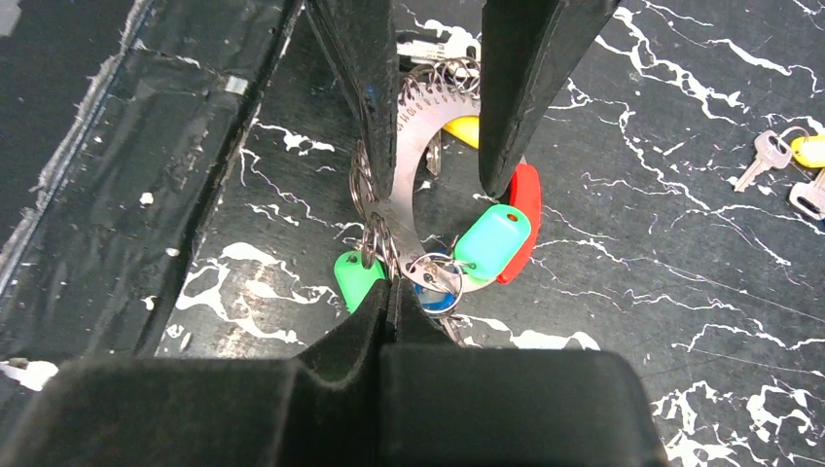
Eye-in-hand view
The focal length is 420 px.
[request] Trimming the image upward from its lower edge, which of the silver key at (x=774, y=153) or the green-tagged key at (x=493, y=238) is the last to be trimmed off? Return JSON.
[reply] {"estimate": "the silver key"}
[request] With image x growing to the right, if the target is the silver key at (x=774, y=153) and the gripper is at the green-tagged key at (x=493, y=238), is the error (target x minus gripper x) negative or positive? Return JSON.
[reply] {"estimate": "positive"}
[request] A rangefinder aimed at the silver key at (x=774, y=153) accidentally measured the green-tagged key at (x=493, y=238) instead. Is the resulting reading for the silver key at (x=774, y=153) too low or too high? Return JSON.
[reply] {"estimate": "too low"}
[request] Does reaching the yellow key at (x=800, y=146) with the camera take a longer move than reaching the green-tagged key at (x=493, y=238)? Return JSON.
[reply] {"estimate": "yes"}
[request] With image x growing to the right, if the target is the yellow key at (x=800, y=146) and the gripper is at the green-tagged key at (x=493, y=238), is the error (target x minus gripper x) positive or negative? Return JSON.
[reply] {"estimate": "positive"}
